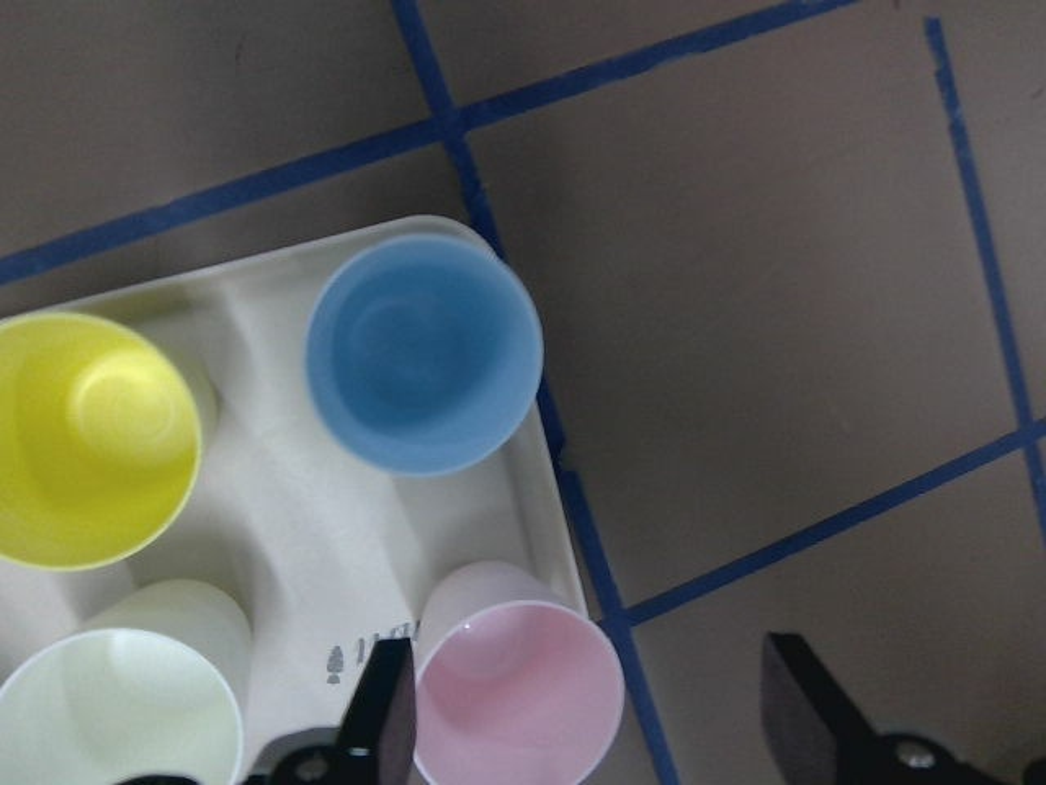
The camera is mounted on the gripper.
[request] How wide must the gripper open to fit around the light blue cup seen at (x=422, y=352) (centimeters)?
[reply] My estimate is 7.7cm.
